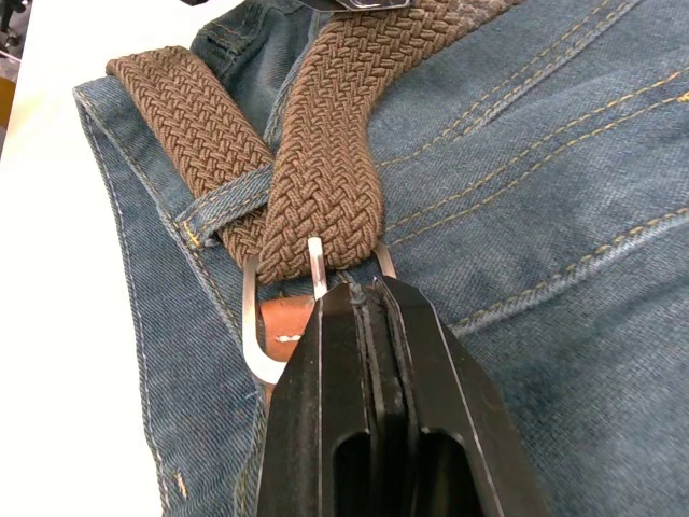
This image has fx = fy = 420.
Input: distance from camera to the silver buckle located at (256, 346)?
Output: 9.5 centimetres.
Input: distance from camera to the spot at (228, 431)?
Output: 10.7 centimetres.
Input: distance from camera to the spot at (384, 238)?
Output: 12.4 centimetres.
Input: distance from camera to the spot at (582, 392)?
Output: 9.0 centimetres.
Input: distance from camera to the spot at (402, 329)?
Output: 7.0 centimetres.
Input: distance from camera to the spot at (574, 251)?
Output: 10.3 centimetres.
